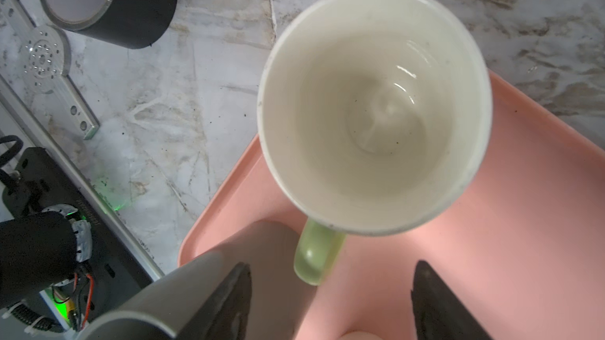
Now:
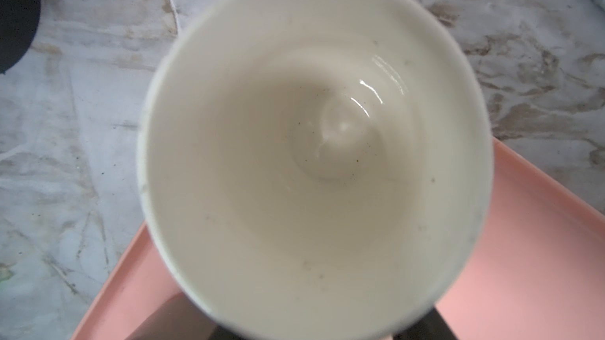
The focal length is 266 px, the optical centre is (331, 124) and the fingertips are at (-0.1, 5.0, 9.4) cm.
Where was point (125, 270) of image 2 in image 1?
[223, 194]
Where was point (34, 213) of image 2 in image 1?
[163, 148]
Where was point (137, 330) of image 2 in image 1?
[226, 240]
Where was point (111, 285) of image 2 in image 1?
[213, 204]
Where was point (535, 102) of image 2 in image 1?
[594, 81]
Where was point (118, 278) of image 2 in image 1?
[218, 200]
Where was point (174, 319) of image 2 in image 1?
[253, 235]
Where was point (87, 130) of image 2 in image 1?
[202, 89]
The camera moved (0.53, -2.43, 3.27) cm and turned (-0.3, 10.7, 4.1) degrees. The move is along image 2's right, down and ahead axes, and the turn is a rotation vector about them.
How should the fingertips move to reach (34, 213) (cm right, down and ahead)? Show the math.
Match in image 1: (163, 148)
Lens distortion: small
Without the rotation = (163, 148) rotated by (0.3, -10.7, -4.1) degrees = (86, 166)
Shift in x = 86 - 34 = 52 px
Pixels from centre = 86 - 331 = -245 px
Depth = (focal length * move right - pixels from centre * move ahead) / shift = (266 * 0.53 - (-245) * 3.27) / 52 = (140.98 - (-801.15)) / 52 = 942.13 / 52 = 18.1 cm
Right of the camera ~ -20.3 cm
Down from the camera ~ 5.7 cm
From the fingertips = (right, down, depth) - fingertips = (-20.3, 5.7, 18.1) - (-0.1, 5.0, 9.4) = (-20.2, 0.7, 8.7) cm
Between the fingers? no
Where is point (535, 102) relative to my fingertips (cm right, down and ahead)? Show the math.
Match in image 1: (594, 81)
Lens distortion: small
Without the rotation = (594, 81) rotated by (0.3, -10.7, -4.1) degrees = (507, 71)
Shift in y = 71 - 102 = -31 px
Pixels from centre = 71 - 124 = -53 px
Depth = (focal length * move down - pixels from centre * move ahead) / shift = (266 * (-2.43) - (-53) * 3.27) / (-31) = (-646.38 - (-173.31)) / (-31) = -473.07 / (-31) = 15.3 cm
Right of the camera = (x - centre x) * depth / focal length = (535 - 331) * 15.3 / 266 = 11.7 cm
Down from the camera = (y - centre y) * depth / focal length = (102 - 124) * 15.3 / 266 = -1.3 cm
From the fingertips = (right, down, depth) - fingertips = (11.7, -1.3, 15.3) - (-0.1, 5.0, 9.4) = (11.8, -6.3, 5.9) cm
Between the fingers? no
